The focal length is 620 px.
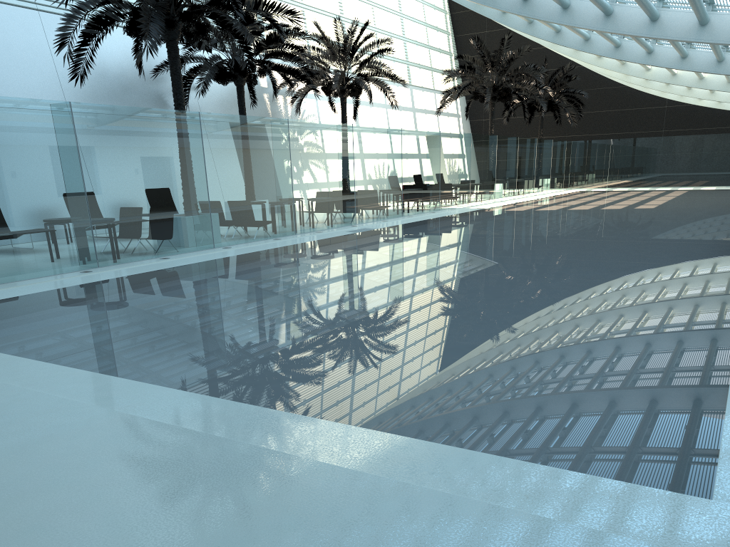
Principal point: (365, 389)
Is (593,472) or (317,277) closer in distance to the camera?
(593,472)

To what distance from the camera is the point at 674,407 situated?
401 cm

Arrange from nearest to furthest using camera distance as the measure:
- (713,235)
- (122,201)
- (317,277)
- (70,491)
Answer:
(70,491) < (317,277) < (122,201) < (713,235)

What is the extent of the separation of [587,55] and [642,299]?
21732 millimetres

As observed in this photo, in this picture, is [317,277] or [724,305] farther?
[317,277]

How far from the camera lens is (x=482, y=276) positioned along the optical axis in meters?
8.99

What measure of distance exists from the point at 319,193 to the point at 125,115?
19.5 feet

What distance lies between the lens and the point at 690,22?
12.7 meters

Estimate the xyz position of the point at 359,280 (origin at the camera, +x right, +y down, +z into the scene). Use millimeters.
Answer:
(-78, -1583, 9034)

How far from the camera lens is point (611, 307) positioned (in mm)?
6834

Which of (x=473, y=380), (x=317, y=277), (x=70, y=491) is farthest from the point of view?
(x=317, y=277)

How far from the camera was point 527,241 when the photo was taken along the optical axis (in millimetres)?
12865

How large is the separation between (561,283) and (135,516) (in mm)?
6827

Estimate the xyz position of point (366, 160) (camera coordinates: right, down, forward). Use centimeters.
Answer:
(3, -648, 1761)

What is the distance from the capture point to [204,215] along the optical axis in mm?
12744

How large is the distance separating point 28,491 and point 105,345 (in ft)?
10.2

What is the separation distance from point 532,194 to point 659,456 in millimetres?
30273

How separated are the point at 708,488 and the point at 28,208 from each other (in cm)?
1009

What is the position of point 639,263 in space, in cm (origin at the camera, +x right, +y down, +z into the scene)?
(429, -197, 971)

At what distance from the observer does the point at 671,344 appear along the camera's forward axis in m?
5.39

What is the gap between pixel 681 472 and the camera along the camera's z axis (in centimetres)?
318

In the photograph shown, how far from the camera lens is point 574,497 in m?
2.95

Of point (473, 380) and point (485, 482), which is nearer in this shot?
point (485, 482)
